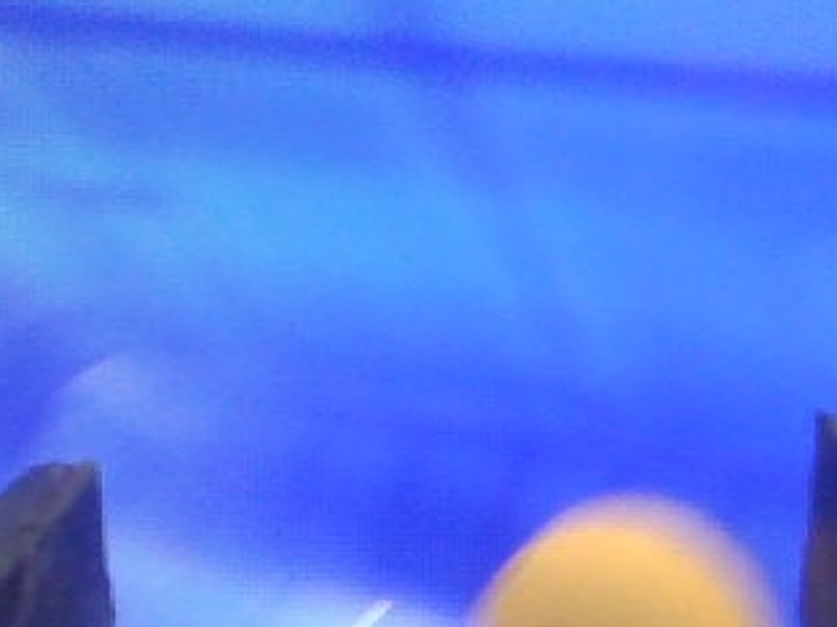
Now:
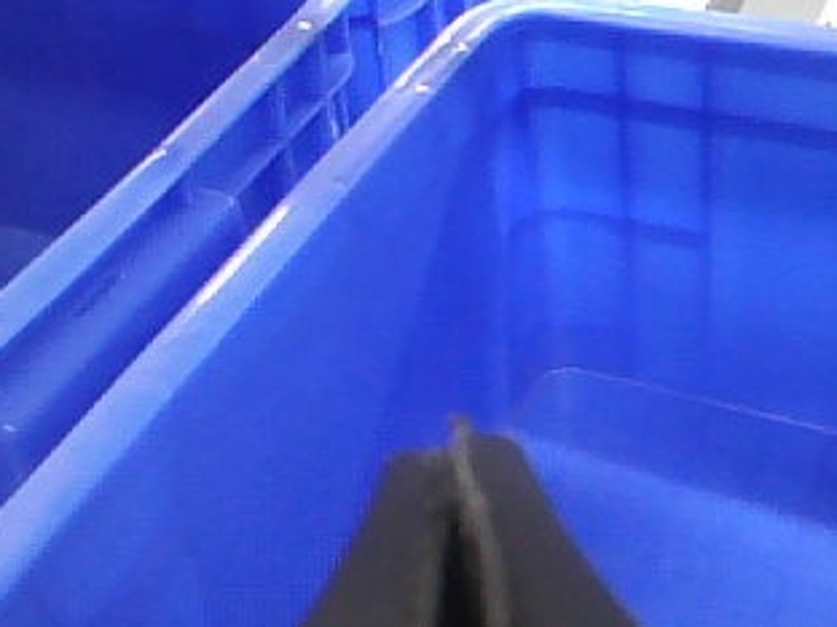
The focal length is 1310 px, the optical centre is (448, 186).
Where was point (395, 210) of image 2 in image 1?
out of view
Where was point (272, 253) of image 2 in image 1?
out of view
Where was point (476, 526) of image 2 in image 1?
on the gripper
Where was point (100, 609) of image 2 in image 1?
out of view
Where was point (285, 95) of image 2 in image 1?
out of view
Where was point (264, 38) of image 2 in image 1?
out of view
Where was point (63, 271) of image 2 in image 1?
out of view
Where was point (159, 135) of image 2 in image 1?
out of view
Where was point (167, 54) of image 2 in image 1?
out of view
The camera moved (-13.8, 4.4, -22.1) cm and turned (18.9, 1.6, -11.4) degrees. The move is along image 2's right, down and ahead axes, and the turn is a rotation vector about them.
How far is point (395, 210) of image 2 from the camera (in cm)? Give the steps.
Match in image 1: out of view, so can't triangulate
Depth by eye ≈ 36.7 cm
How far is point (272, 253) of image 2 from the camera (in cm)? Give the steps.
Match in image 1: out of view, so can't triangulate
Depth by eye ≈ 32.3 cm
